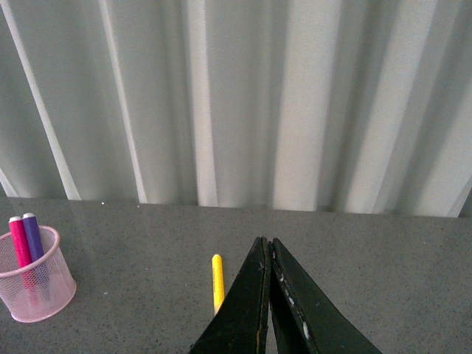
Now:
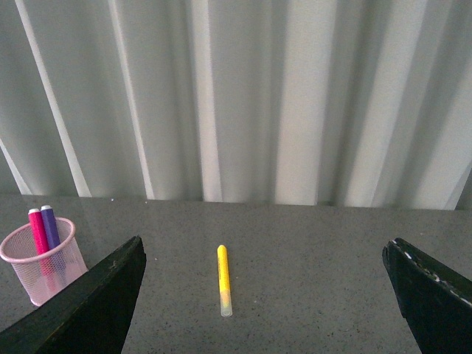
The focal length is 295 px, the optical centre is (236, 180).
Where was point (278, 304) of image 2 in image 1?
hidden
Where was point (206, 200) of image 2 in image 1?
[201, 204]
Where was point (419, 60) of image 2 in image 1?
[426, 61]
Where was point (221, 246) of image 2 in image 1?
[216, 255]
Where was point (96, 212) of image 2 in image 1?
[85, 217]
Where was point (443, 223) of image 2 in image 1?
[446, 231]
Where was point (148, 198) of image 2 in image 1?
[140, 201]
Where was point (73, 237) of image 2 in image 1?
[57, 247]
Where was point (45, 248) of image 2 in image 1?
[27, 260]
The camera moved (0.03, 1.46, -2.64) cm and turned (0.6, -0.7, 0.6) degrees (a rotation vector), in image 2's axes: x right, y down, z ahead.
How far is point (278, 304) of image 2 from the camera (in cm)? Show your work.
Match in image 1: hidden, so can't triangulate
Depth by eye ≈ 41.9 cm
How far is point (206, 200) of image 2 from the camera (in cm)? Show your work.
Match in image 1: (201, 204)
Lens distortion: small
Without the rotation = (201, 204) rotated by (-0.6, 0.7, -0.6) degrees = (205, 207)
Shift in y = 207 − 200 = 7 px, too small to triangulate
Depth by eye ≈ 67.3 cm
